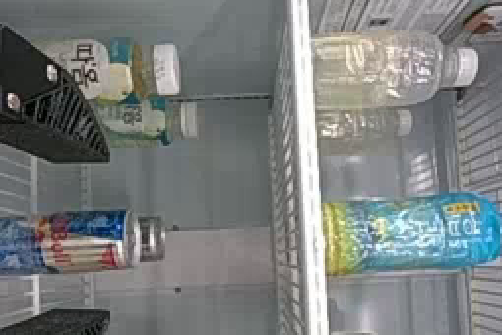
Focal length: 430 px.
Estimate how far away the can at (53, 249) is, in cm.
36.2
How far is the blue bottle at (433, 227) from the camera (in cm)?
35.5
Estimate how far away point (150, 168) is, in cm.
64.9
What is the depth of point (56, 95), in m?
0.146
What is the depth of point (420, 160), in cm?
65.6
